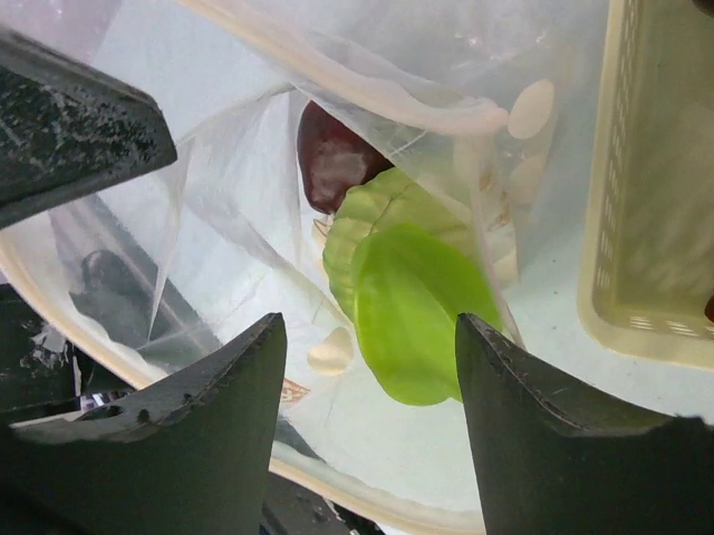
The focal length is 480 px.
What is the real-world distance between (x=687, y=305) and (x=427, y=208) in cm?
14.7

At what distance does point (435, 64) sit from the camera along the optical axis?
313 millimetres

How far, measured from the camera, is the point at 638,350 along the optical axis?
0.570 ft

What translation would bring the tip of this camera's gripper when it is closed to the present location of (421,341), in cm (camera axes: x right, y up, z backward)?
(2.1, -1.2, -3.9)

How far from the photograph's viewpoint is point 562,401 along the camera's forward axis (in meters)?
0.078

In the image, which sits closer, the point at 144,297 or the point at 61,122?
the point at 61,122

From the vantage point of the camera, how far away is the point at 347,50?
34.5cm

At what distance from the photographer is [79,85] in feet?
0.290

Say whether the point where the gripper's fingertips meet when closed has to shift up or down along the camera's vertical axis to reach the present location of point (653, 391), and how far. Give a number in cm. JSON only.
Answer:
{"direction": "down", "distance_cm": 4.7}

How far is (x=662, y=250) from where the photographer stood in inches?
9.51

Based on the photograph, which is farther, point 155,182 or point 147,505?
point 155,182

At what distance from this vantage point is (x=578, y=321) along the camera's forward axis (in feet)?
0.858

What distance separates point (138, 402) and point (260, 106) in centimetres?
33.8

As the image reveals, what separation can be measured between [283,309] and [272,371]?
23.1cm

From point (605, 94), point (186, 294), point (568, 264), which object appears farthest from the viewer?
point (186, 294)

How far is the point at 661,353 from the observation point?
0.559ft

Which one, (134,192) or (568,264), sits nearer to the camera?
(568,264)

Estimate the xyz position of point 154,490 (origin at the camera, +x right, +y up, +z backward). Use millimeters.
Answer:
(-26, -28, -61)

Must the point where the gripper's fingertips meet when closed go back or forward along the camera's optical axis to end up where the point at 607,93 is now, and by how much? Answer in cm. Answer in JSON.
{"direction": "forward", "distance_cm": 3.6}

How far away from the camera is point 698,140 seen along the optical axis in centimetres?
23.7

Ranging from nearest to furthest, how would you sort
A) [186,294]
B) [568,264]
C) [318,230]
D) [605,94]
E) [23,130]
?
[23,130]
[605,94]
[568,264]
[318,230]
[186,294]

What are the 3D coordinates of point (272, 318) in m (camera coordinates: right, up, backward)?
(-0.024, -0.015, -0.138)

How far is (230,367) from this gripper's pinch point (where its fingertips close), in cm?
5.8

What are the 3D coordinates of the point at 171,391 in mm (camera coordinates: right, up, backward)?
(-33, -22, -87)

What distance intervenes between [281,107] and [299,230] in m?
0.098

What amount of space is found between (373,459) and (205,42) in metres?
0.366

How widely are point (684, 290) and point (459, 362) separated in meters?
0.165
